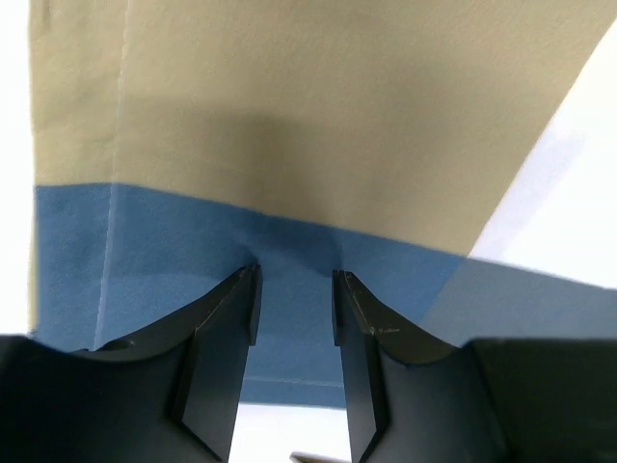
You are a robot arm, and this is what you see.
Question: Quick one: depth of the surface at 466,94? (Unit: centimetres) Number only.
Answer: 11.9

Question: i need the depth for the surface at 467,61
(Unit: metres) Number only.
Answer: 0.114

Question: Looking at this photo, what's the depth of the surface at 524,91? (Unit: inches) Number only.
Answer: 4.7

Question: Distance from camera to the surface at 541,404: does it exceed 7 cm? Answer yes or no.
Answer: no

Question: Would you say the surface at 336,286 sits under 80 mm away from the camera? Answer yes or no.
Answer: no

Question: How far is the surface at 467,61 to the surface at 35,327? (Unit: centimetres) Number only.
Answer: 18.9

